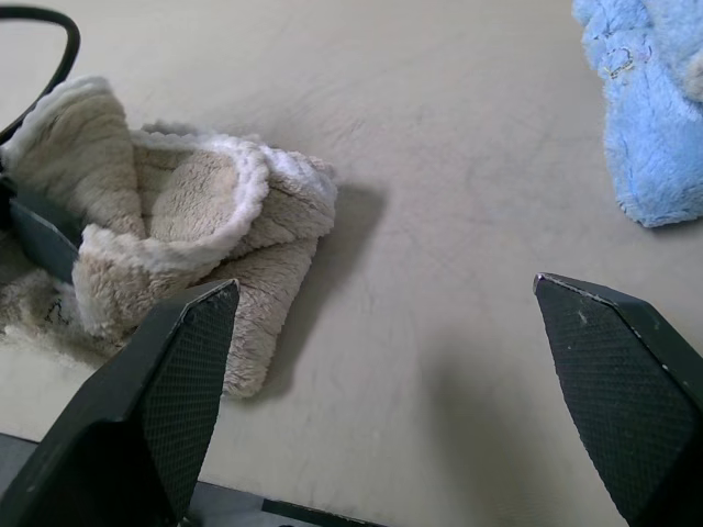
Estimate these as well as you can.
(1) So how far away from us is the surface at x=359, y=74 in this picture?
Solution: 27.0 cm
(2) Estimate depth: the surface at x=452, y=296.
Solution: 16.1 cm
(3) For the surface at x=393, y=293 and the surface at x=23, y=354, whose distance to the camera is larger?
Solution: the surface at x=23, y=354
